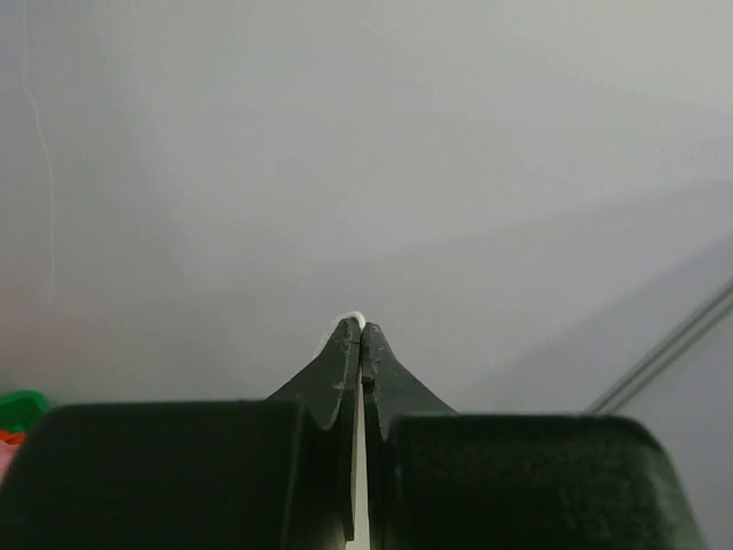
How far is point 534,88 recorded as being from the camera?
49.4 cm

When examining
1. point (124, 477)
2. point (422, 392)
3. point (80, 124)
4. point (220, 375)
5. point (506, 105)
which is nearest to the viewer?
point (124, 477)

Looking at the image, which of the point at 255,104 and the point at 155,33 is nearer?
the point at 155,33

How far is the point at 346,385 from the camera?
9.3 centimetres

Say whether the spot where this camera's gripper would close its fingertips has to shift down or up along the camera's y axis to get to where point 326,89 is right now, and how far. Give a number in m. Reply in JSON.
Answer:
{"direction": "up", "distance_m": 0.214}

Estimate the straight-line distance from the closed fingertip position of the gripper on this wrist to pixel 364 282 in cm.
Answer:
46.2

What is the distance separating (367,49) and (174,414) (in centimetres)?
47.3

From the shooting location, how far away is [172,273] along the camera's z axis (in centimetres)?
55.2

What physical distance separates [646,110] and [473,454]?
0.640m

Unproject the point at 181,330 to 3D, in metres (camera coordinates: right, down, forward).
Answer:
(-0.254, 0.070, 0.605)

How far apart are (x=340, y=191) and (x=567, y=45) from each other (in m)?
0.291

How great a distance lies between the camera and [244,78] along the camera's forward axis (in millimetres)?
438

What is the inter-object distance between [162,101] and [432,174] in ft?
0.989

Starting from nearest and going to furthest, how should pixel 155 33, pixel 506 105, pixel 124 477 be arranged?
pixel 124 477
pixel 155 33
pixel 506 105

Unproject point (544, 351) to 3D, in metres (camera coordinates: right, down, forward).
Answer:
(0.303, 0.123, 0.763)

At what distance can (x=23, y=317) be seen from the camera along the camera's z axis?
21.78 inches

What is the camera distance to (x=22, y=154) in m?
0.444

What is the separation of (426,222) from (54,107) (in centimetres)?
41.5

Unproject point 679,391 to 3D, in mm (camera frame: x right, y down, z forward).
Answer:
(571, 205, 809)

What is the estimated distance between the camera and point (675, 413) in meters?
0.802

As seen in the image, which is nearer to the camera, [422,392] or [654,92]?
[422,392]

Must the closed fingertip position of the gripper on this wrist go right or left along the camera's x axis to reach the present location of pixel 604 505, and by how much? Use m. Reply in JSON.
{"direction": "right", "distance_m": 0.018}

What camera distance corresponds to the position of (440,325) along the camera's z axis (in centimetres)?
68.5

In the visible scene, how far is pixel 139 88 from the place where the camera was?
0.428 meters

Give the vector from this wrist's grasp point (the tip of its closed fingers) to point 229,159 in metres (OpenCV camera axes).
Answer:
(-0.148, -0.149, 0.334)

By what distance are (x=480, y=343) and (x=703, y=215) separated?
0.377 metres

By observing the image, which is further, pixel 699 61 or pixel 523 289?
pixel 523 289
